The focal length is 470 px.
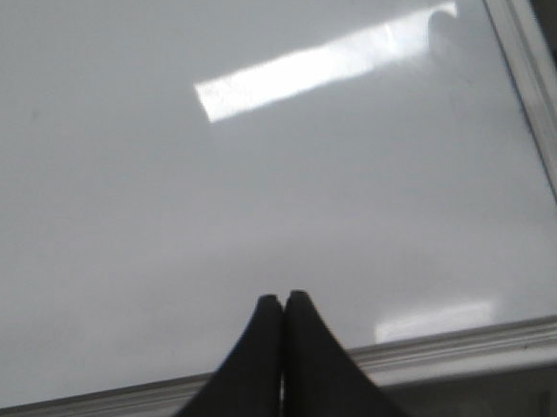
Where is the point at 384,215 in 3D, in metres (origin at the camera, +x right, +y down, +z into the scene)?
(0.050, 0.003, 0.220)

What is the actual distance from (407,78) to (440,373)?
139 mm

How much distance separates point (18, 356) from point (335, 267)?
0.159 metres

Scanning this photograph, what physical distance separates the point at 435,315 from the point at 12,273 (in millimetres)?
206

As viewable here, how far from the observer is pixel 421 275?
0.211 metres

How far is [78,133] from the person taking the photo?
0.253 m

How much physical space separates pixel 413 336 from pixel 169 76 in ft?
0.588

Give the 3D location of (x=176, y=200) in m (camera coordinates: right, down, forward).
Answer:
(-0.052, -0.004, 0.238)

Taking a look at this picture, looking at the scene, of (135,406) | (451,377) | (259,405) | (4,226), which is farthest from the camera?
(4,226)

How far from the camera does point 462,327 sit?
20.4 cm

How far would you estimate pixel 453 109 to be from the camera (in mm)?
225

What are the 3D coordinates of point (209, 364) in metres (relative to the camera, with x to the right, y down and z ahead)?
(-0.032, 0.072, 0.219)

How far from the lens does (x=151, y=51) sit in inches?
10.10

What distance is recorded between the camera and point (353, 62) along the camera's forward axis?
23.9 cm

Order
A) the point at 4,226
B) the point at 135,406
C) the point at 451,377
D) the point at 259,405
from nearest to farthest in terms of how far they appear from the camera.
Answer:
the point at 259,405 < the point at 451,377 < the point at 135,406 < the point at 4,226

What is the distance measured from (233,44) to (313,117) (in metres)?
0.061

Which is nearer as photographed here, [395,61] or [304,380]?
[304,380]

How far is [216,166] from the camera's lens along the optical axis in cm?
23.8

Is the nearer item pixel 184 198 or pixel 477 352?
pixel 477 352

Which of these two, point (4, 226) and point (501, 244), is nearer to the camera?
point (501, 244)

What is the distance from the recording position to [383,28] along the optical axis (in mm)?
241

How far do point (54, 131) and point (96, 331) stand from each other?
0.109m

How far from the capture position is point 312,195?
22.7cm
